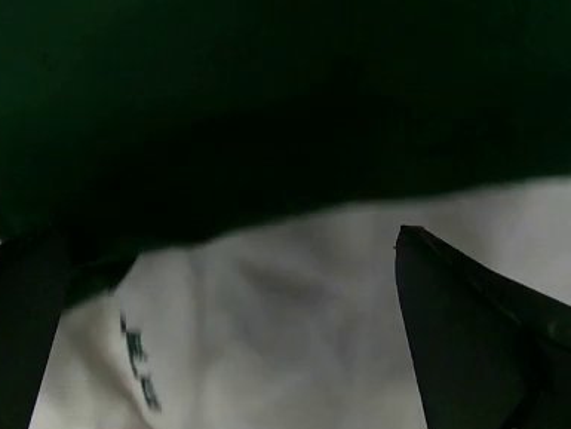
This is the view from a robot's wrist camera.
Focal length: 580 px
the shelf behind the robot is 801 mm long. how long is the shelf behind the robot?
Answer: the shelf behind the robot is 801 mm long.
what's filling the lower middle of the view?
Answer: rumpled whitish fabric
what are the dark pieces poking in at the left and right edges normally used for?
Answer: they're normally used for gripping and picking things up.
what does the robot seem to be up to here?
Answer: it looks like it's handling some cloth items, maybe sorting or picking them up.
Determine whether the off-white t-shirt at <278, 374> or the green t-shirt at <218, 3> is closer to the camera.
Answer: green t-shirt
